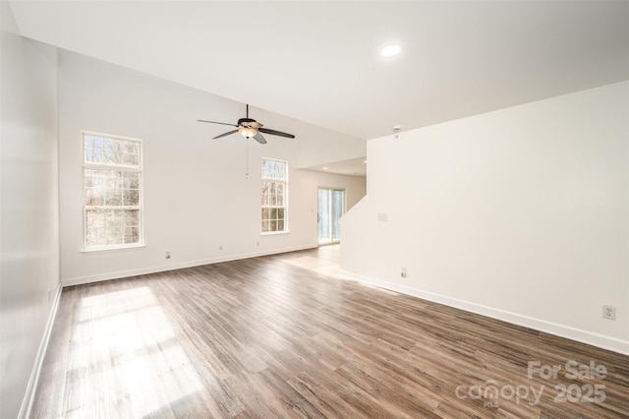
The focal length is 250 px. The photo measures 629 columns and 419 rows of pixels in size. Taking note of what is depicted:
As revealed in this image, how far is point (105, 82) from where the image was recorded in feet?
14.9

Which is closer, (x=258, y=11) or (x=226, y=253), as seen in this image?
(x=258, y=11)

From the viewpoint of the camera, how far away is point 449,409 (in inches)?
66.6

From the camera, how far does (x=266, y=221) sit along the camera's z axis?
714 centimetres

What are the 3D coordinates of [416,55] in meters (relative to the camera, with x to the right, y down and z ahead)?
(0.80, -1.22, 1.95)

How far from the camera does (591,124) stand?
2.50m

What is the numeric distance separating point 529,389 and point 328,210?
7408 millimetres

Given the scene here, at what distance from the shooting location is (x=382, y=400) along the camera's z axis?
1769 millimetres

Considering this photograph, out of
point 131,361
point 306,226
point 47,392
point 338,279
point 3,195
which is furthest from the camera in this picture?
point 306,226

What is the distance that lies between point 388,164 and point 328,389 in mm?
3287

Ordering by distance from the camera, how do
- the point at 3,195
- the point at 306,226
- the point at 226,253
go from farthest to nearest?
1. the point at 306,226
2. the point at 226,253
3. the point at 3,195

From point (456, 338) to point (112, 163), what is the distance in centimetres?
619

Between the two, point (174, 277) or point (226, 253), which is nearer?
point (174, 277)

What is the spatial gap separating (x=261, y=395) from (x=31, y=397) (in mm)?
1631

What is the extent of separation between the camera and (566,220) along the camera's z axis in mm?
2637

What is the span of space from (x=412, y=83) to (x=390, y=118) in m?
0.97

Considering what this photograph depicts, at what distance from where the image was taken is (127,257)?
189 inches

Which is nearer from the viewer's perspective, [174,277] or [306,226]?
[174,277]

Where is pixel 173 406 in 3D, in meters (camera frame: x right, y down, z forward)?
(-0.98, 1.37, 1.72)

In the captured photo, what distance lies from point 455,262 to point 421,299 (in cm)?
78

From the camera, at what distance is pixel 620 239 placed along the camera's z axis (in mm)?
2377

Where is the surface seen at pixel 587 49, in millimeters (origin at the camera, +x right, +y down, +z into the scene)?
(2068, -1211, 1872)

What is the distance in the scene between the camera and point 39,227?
2.32 meters
